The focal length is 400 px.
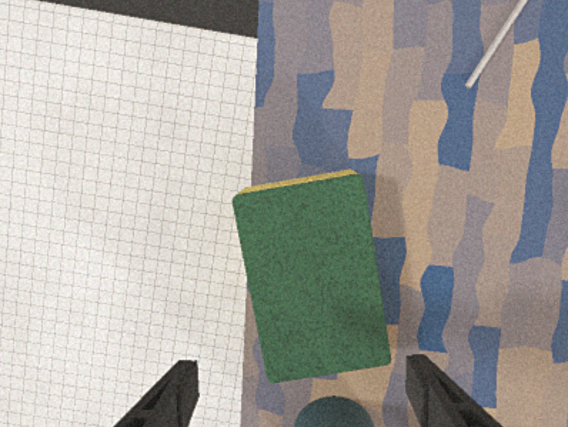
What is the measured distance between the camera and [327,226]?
0.20 m

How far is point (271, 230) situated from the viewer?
0.667 feet

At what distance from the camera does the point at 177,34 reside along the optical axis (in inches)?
8.66

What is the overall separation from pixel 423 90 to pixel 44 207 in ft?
0.76

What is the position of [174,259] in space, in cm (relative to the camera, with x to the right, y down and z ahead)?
(-6.6, 2.6, 24.5)

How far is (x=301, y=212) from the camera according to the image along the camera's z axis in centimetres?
20.1

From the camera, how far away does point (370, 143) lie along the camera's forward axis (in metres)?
0.23

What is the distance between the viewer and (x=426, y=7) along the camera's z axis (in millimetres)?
211

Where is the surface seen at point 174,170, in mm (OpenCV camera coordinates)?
(-64, -26, 235)

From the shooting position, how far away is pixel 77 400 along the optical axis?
0.872 ft

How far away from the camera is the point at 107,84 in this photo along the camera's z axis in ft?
0.74
